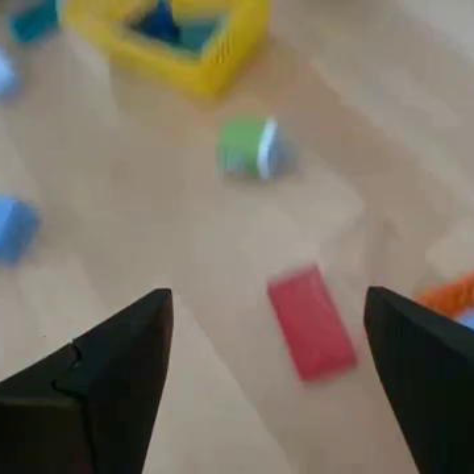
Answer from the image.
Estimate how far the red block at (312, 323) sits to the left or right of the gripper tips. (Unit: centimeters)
3.5 centimeters to the right.

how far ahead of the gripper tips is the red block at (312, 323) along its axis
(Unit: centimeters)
12.1 centimeters.

